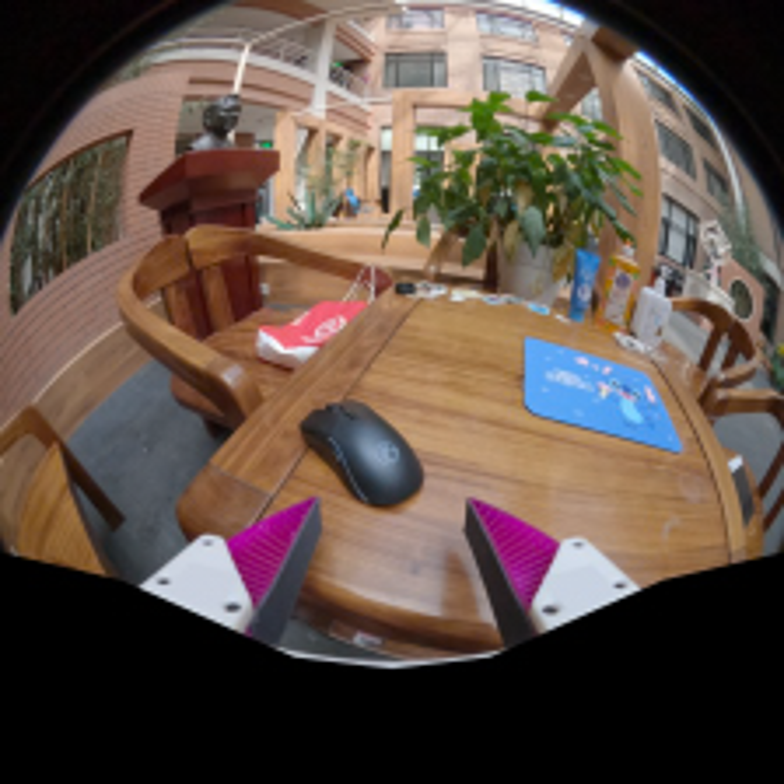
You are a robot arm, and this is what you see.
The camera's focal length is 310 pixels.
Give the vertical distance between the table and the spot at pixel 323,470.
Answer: 0.0cm
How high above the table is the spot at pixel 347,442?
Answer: 2.8cm
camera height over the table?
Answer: 20.7cm
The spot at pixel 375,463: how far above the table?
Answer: 2.4cm
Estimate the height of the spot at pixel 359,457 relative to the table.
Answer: 2.4cm
